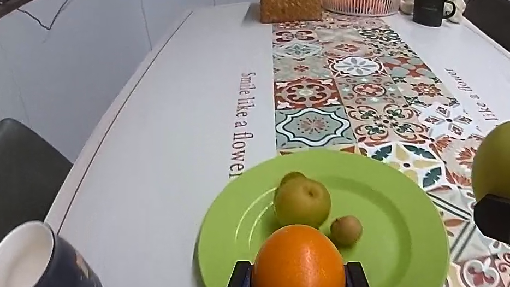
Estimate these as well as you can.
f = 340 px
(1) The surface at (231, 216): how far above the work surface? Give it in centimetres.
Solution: 1.8
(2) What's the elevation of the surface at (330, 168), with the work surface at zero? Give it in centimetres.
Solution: 1.7
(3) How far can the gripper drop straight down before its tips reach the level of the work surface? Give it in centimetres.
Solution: 13.4
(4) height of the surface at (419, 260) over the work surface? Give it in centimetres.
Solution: 1.5
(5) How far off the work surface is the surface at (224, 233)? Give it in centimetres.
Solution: 1.8
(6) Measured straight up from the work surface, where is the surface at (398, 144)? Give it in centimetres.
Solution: 0.0
